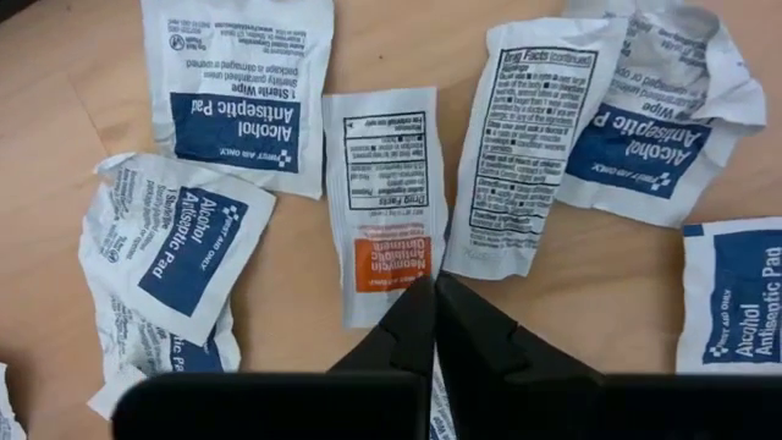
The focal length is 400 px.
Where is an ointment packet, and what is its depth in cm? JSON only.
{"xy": [390, 201], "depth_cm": 10.3}
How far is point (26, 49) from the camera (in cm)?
10.9
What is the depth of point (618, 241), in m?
0.098
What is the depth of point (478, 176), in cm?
9.7
